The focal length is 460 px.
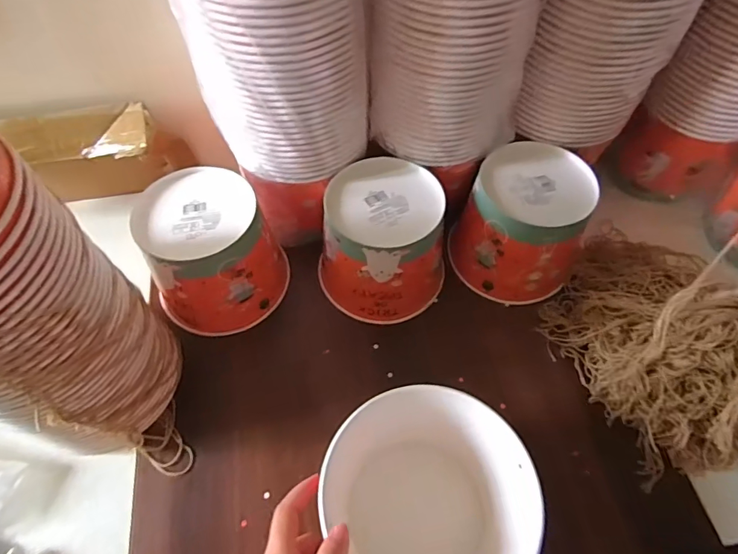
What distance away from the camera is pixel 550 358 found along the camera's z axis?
0.55 meters

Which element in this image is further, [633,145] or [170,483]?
[633,145]

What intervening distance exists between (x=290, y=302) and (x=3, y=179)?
0.34 meters

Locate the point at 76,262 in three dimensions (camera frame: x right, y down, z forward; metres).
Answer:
(-0.225, -0.011, 0.354)

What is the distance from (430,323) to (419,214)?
14.9 cm

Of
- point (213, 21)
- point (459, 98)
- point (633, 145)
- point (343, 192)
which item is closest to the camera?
point (213, 21)

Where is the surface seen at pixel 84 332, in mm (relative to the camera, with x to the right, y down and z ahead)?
(-224, 44, 362)

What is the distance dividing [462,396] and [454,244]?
0.872 feet

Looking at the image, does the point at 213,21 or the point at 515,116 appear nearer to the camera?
the point at 213,21

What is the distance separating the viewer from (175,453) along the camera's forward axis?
0.49m

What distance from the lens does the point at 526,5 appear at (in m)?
0.39

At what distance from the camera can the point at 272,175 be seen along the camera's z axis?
512 mm

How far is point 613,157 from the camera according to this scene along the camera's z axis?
2.126 feet

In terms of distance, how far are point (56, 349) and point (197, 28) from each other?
28.5 centimetres

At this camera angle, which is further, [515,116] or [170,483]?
[515,116]

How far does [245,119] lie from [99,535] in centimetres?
43.2

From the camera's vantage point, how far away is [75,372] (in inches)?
14.82

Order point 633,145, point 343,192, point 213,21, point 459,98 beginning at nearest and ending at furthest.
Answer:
1. point 213,21
2. point 459,98
3. point 343,192
4. point 633,145

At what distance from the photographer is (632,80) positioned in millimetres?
472

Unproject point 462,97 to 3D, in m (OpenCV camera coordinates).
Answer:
(0.094, -0.182, 0.465)

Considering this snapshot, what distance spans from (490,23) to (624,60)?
15.0cm

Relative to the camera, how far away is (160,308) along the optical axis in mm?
582

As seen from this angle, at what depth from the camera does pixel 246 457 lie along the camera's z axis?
0.48m
